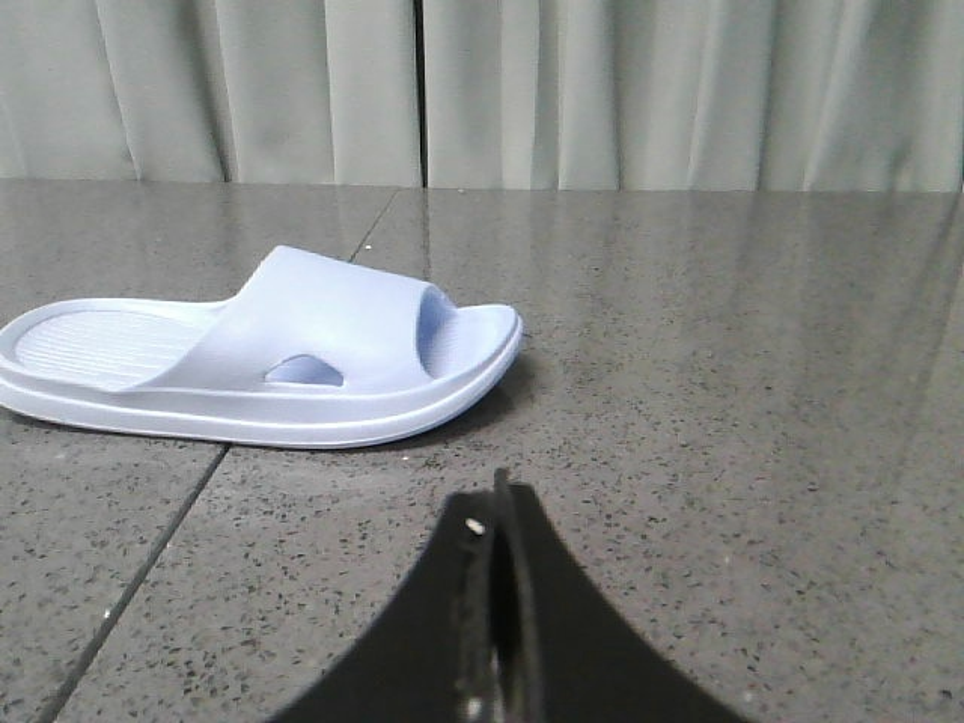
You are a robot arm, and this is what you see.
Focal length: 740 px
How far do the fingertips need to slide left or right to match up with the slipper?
Left: 8.6 centimeters.

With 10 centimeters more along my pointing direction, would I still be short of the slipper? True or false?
True.

